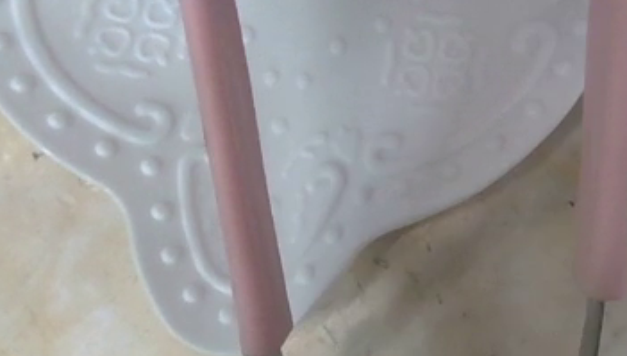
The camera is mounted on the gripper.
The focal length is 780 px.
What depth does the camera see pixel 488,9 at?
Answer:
Roughly 0.153 metres from the viewpoint.
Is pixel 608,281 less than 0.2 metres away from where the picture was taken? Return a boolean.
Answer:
true
